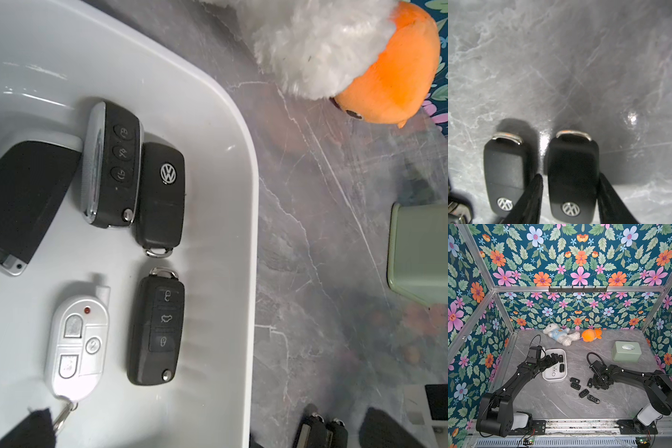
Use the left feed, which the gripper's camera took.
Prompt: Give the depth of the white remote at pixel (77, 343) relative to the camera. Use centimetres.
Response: Looks like 17.7 cm.

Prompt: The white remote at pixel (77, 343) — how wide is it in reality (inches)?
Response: I'd say 1.2 in.

